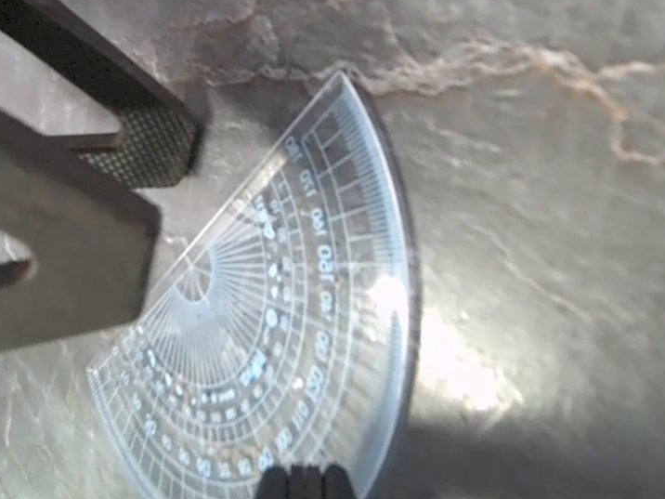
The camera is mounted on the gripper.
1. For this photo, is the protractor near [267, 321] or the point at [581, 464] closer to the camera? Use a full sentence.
Of the protractor near [267, 321] and the point at [581, 464], the shallower in depth is the point at [581, 464].
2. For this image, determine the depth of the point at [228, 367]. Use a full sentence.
From where the picture was taken, the point at [228, 367] is about 128mm away.
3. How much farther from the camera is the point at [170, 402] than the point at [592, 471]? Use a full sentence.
Compared with the point at [592, 471], the point at [170, 402] is farther from the lens by 56mm.
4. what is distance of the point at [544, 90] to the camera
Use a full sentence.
The camera depth at the point at [544, 90] is 83mm.
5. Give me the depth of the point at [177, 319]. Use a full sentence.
From the viewpoint of this photo, the point at [177, 319] is 138mm away.
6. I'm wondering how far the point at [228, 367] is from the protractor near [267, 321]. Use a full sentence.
The Euclidean distance from the protractor near [267, 321] to the point at [228, 367] measures 14mm.
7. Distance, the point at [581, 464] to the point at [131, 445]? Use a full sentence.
The distance from the point at [581, 464] to the point at [131, 445] is 106mm.
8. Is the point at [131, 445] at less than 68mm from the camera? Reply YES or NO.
NO
